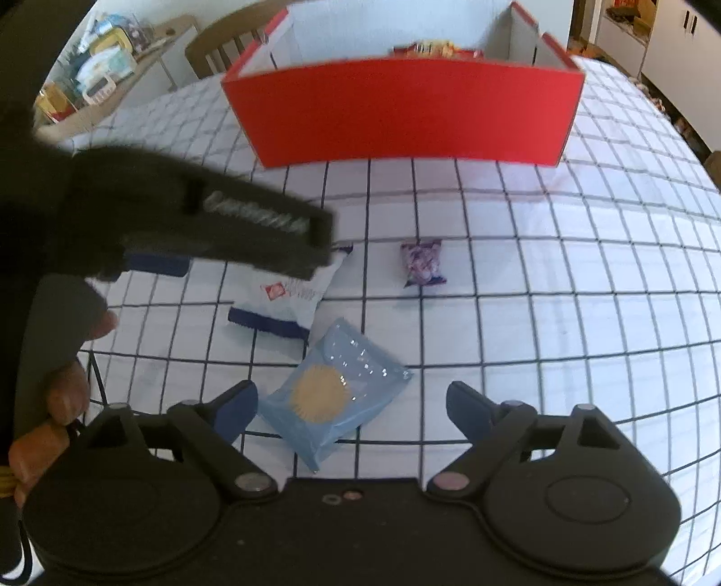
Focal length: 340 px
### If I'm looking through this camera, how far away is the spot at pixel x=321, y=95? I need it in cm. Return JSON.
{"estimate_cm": 21.6}

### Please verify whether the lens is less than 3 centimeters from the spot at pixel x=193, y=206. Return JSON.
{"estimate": false}

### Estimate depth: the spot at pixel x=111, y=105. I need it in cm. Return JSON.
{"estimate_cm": 47.6}

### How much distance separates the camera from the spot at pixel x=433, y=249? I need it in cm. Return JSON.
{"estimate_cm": 22.7}

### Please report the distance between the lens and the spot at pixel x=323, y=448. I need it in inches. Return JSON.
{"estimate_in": 7.1}

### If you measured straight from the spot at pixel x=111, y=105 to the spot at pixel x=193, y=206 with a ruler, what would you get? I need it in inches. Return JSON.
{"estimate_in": 29.4}

